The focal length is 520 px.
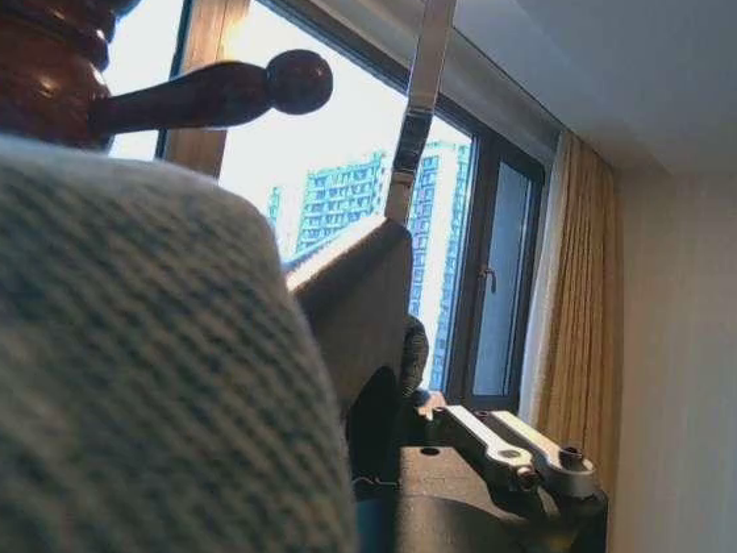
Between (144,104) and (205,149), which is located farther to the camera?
(205,149)

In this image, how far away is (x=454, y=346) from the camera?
7.232 feet

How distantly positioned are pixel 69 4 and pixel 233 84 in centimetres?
8.6

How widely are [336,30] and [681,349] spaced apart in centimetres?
200.5

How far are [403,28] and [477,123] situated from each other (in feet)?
2.16

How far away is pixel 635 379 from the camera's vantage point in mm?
2448

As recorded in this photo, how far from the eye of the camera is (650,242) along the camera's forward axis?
250.5 cm

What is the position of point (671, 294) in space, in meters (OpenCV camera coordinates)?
(1.396, 0.082, 2.414)

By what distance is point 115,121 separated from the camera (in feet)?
0.77

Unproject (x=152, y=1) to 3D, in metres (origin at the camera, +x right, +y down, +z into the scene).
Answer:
(-0.526, -0.667, 1.239)

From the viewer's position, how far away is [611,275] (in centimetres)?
245.1

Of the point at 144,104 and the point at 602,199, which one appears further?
the point at 602,199

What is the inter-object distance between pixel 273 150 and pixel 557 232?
1342mm

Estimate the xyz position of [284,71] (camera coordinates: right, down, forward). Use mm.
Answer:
(-36, -86, 218)

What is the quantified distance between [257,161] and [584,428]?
1.83 metres

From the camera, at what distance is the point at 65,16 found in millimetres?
228

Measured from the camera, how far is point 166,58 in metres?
1.30

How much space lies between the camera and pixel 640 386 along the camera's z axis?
243.2 cm

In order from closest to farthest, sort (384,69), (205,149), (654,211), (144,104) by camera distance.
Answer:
(144,104) < (205,149) < (384,69) < (654,211)

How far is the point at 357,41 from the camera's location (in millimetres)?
1730

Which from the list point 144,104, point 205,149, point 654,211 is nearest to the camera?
point 144,104

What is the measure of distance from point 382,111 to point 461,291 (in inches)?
32.55
